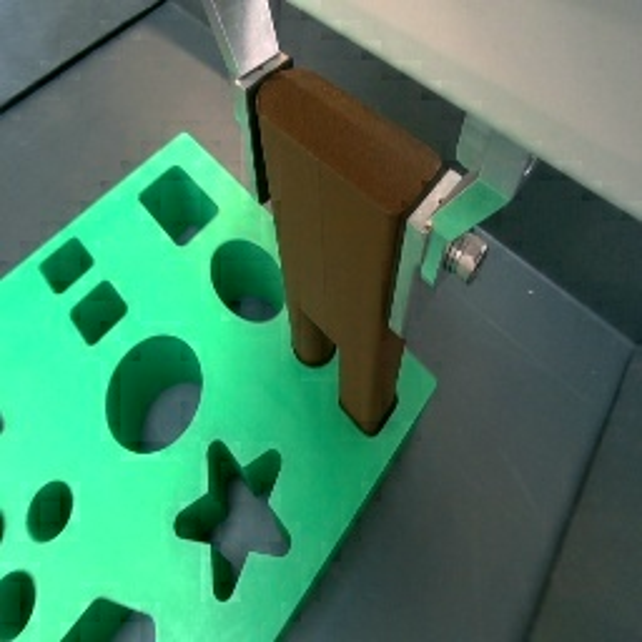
**Point [206, 319] vs point [517, 199]: is the first one nearer the camera? True or false?**
true

**Straight-line distance, point [347, 189] to point [397, 457]? Reply in plain English.**
They're about 17.9cm apart.

**Estimate the distance between the camera and point [26, 420]. Reply in plain English.**
Its depth is about 21.5cm.

**From point [397, 505], how far is point [26, 420]? Reply in plain English.**
That's roughly 22.0cm.

**Now determine: point [199, 550] or point [347, 189], which is farther from the camera? Reply in plain English.**
The more distant is point [199, 550].

**What's the straight distance from point [517, 199] over to point [206, 319]? Reply in plain English.**
About 23.6cm.

